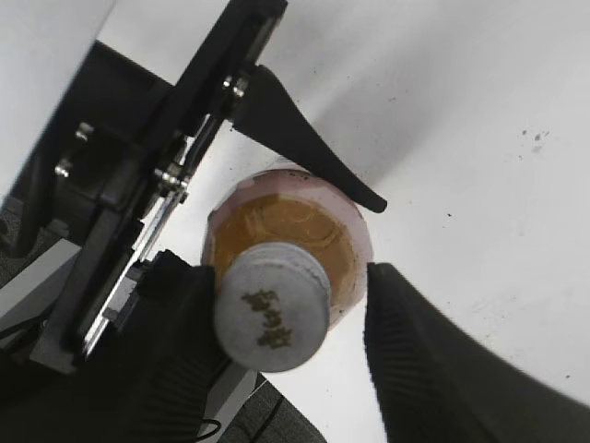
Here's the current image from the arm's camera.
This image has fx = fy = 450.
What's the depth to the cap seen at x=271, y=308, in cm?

10.8 cm.

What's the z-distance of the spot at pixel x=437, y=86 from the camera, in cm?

30.7 cm.

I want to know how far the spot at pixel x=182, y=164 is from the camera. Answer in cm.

15.1 cm.

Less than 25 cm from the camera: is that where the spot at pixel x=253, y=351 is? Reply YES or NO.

YES.

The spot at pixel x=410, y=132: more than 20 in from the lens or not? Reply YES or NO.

NO.

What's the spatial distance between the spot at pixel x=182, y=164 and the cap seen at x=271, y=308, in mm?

65 mm.

